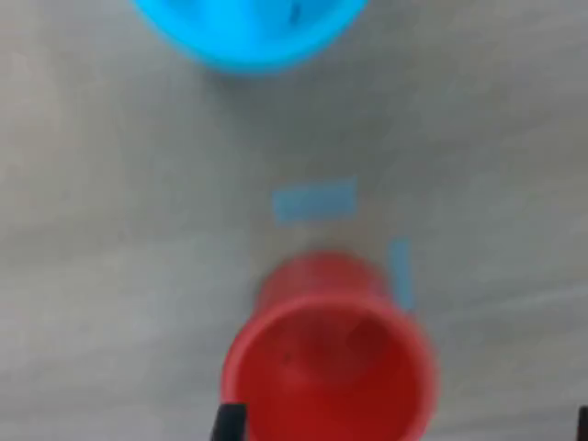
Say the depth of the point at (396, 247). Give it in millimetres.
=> Depth: 306 millimetres.
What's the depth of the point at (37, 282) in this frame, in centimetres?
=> Roughly 31.5 centimetres from the viewpoint.
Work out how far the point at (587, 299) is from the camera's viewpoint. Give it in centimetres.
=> I'd say 31.4 centimetres.
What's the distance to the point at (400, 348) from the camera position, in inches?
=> It's 11.1 inches away.
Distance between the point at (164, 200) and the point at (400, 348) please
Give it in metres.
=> Around 0.144 metres.
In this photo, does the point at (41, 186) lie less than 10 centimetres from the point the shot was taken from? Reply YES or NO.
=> NO
